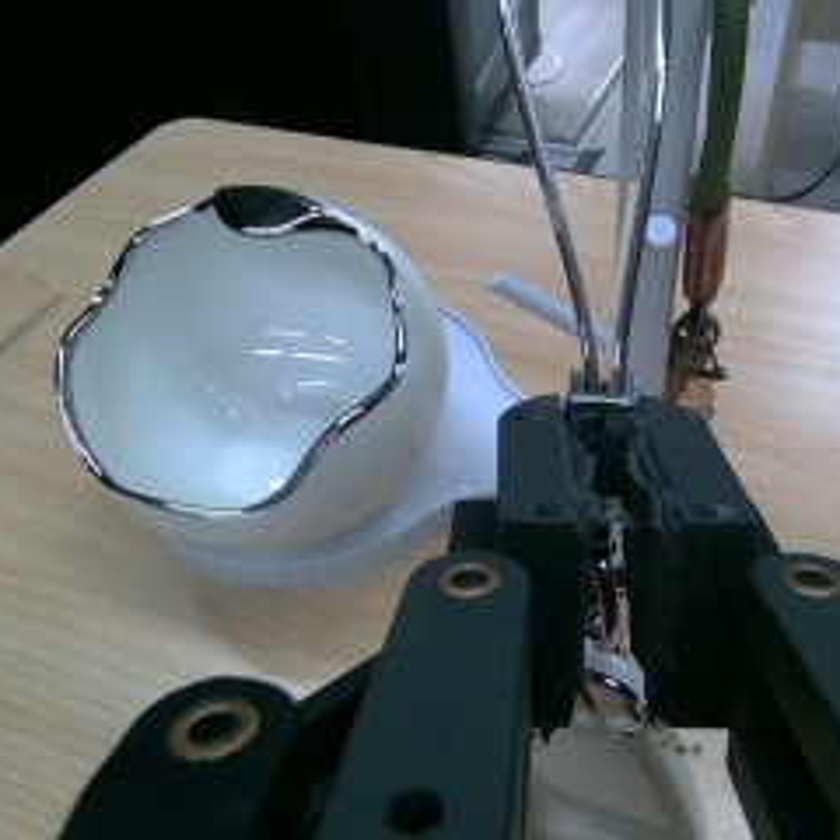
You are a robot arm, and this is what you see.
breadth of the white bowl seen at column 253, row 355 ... 13.3 cm
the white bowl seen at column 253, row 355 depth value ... 31.4 cm
